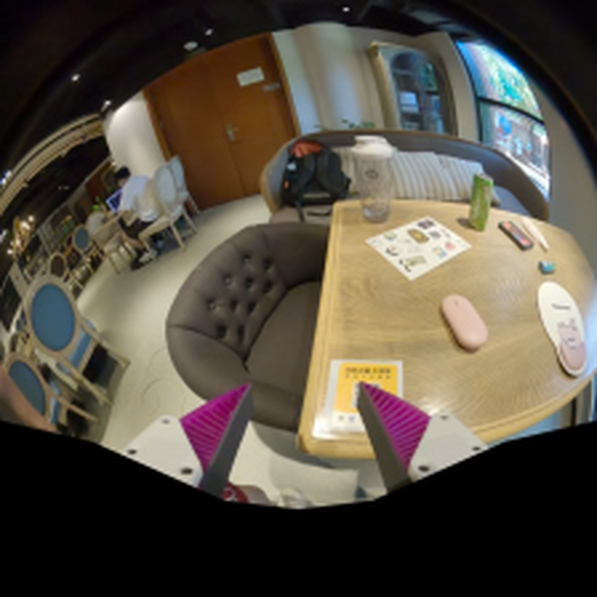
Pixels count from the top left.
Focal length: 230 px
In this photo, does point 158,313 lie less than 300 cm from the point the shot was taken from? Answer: yes
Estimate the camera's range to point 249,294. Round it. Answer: 71 cm
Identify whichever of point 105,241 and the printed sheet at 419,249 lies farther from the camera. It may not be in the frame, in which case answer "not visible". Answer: point 105,241
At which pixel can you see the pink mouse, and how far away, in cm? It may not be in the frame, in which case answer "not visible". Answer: 465,323, 28 cm
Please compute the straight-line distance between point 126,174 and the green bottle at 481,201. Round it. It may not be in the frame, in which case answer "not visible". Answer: 287 cm
